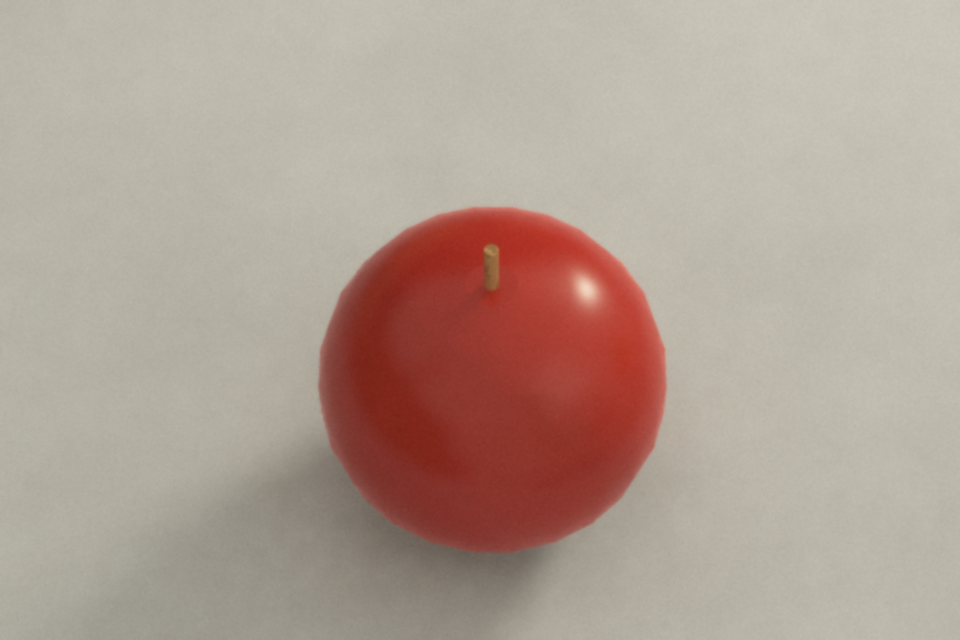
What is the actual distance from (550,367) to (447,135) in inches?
4.55

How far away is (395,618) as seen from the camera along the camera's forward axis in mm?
438

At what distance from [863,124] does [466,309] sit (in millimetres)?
139

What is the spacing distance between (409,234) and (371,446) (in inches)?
1.61

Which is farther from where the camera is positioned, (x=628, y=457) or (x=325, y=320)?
(x=325, y=320)

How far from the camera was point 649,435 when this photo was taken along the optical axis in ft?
1.383

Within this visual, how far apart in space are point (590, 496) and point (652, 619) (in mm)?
36

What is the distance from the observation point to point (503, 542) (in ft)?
1.377

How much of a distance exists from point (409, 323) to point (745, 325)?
96 mm

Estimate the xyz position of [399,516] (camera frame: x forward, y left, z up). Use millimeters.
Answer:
(421, 15, -36)

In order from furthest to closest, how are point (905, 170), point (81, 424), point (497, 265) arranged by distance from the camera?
point (905, 170) > point (81, 424) > point (497, 265)

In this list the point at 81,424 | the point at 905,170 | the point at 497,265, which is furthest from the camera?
the point at 905,170

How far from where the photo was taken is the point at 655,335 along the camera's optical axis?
1.390 ft

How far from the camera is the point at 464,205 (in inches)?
19.51

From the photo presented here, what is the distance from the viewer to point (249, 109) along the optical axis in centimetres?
51.2

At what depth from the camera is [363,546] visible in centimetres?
44.7

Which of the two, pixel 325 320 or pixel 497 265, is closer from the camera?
pixel 497 265

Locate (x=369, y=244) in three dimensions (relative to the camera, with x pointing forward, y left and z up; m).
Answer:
(0.490, 0.023, 0.016)

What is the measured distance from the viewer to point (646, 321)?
16.60 inches

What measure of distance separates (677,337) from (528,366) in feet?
0.259

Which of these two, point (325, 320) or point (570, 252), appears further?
point (325, 320)

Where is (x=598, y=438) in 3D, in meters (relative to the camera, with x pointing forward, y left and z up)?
(0.409, -0.021, -0.021)

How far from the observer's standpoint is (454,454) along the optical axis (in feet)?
1.327
